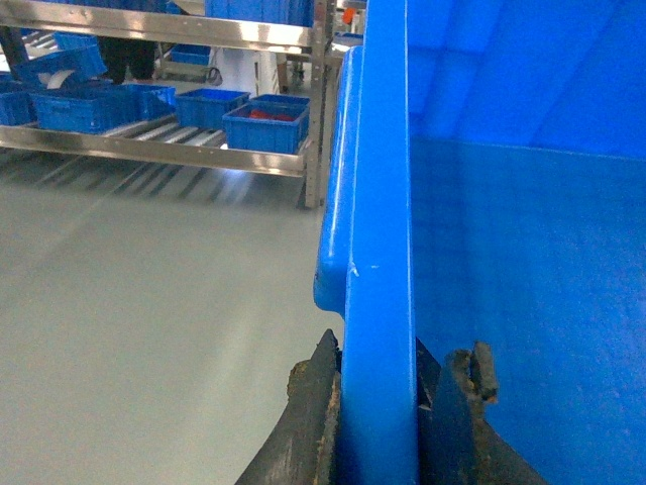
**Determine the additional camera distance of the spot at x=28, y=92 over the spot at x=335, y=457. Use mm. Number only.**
1871

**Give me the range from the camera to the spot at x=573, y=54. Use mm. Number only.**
242

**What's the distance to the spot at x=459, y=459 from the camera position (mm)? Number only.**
64

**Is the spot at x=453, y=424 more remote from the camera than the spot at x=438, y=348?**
no

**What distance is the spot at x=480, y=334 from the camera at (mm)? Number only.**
251

